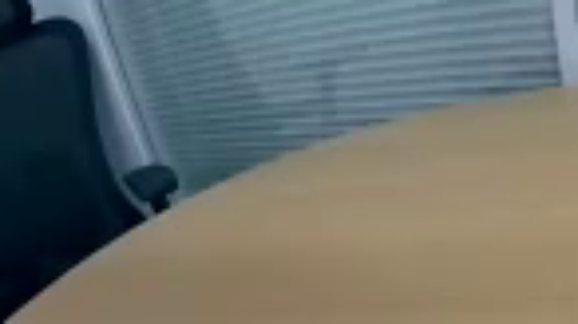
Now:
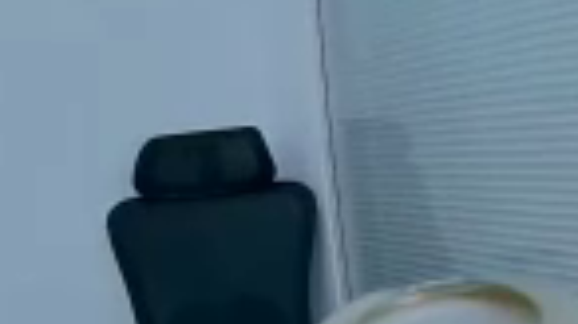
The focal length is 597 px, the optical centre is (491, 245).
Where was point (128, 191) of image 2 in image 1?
out of view
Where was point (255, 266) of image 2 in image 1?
[35, 116]
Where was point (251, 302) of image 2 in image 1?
[41, 158]
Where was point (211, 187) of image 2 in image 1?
out of view
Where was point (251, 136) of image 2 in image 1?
out of view
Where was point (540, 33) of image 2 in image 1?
out of view
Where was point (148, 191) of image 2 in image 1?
out of view
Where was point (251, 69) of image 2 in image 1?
out of view
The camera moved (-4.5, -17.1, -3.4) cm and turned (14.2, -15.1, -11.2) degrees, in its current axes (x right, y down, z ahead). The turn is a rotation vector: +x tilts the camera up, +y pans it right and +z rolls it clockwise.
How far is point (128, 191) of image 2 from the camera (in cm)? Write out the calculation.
Match in image 1: out of view, so can't triangulate
Estimated depth ≈ 135.4 cm
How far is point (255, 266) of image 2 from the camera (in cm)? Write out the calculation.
Match in image 1: (35, 116)
Lens distortion: too large to triangulate
Estimated depth ≈ 140.8 cm
